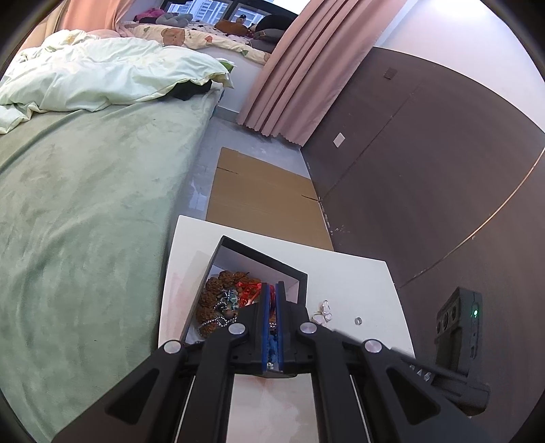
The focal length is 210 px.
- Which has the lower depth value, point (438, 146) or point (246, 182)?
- point (438, 146)
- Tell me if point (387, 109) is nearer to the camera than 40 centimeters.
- no
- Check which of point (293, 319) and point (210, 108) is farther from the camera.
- point (210, 108)
